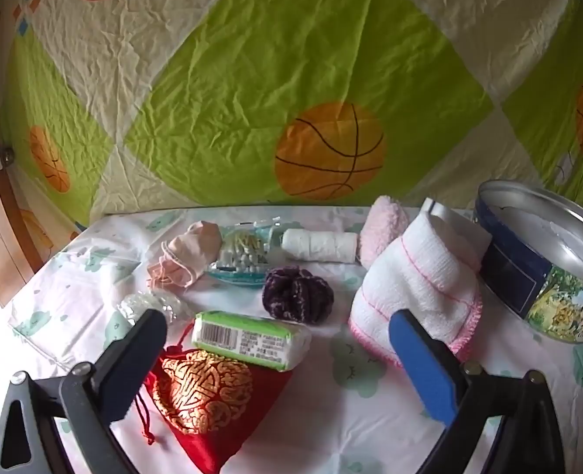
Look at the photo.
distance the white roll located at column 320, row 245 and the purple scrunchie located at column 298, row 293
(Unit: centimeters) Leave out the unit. 8.3
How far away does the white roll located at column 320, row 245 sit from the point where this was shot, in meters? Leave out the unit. 0.274
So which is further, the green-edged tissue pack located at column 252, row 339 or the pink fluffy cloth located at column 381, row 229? pink fluffy cloth
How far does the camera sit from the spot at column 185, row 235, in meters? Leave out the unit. 0.285
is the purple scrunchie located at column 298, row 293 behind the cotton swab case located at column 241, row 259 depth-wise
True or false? false
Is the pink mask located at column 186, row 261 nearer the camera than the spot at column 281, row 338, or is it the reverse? spot at column 281, row 338
